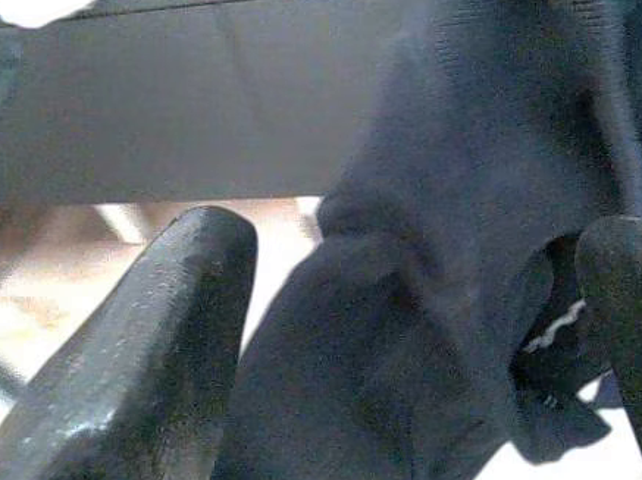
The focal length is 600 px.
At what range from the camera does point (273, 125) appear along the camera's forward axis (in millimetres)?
768

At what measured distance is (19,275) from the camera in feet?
3.731

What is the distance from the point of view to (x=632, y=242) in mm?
82

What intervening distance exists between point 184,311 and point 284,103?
2.264ft

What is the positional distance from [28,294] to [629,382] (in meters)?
1.163

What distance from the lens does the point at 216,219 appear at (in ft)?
0.301

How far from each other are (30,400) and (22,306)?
114.1 centimetres

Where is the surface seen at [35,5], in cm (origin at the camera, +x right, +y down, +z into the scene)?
(-30.1, -25.0, 64.6)

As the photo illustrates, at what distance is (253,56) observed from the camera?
68.5 centimetres

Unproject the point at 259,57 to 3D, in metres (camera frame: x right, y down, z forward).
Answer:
(-0.071, -0.210, 0.685)

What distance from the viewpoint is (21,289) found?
1113mm

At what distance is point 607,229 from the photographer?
0.091 meters

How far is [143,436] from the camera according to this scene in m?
0.062

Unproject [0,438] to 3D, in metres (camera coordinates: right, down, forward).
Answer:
(-0.029, 0.018, 0.059)

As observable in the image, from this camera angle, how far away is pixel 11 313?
3.557 ft
